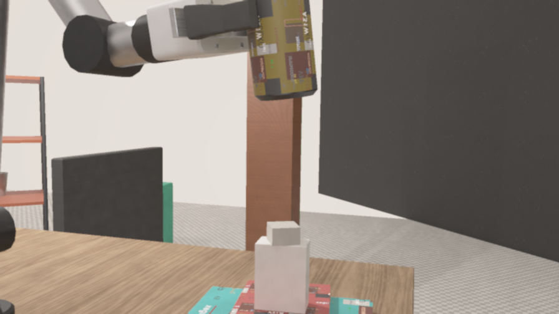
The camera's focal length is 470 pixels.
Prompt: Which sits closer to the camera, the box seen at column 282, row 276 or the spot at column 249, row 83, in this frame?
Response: the box seen at column 282, row 276

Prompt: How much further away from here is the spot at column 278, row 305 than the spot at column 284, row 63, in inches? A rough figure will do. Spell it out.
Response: nine inches

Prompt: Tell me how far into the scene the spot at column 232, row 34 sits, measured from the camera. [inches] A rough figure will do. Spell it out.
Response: sixteen inches

